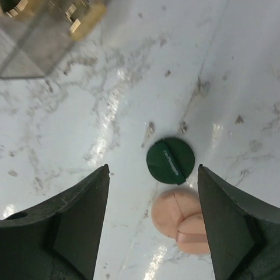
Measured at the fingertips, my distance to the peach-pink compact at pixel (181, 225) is 11.7 cm.
